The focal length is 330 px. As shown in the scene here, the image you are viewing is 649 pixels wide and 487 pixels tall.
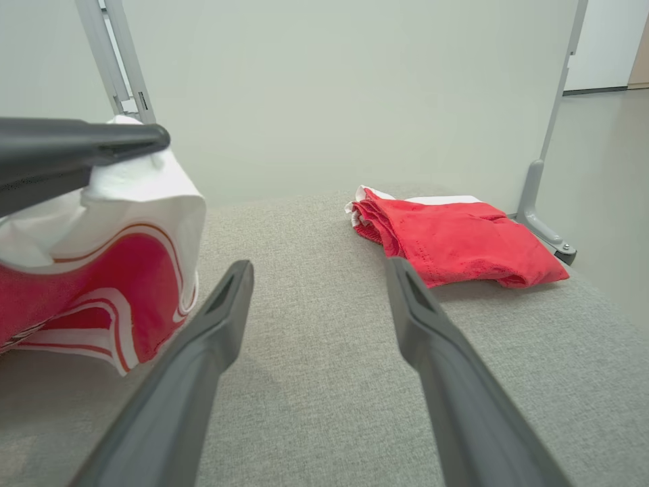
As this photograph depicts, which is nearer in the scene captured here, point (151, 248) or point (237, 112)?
point (151, 248)

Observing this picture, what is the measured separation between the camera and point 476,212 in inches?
13.98

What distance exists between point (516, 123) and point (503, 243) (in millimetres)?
724

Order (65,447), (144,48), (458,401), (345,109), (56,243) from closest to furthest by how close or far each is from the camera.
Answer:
(458,401) < (56,243) < (65,447) < (144,48) < (345,109)

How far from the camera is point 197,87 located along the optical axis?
67.6cm

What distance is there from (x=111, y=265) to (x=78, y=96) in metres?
0.679

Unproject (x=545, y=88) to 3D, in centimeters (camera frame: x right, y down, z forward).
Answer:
(54.3, -37.9, 82.8)

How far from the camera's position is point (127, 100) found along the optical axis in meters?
0.655

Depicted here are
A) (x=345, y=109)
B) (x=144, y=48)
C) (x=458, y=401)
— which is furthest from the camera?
(x=345, y=109)

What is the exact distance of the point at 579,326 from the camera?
0.879ft

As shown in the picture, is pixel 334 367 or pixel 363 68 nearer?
pixel 334 367

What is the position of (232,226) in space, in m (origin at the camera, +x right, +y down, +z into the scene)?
(-0.113, -0.020, 0.414)

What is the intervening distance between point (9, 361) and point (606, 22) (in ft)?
13.044

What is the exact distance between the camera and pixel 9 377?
0.767 ft

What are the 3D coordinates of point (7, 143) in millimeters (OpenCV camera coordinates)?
(-99, -31, 97)

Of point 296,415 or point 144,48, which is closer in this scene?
point 296,415

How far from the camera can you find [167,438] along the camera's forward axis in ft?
0.184

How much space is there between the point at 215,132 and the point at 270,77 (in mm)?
166

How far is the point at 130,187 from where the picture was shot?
0.129 metres

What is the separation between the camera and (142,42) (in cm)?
61.5

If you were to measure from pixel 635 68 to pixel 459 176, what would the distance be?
3.312 m

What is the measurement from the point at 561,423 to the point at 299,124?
699mm

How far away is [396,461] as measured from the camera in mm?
190
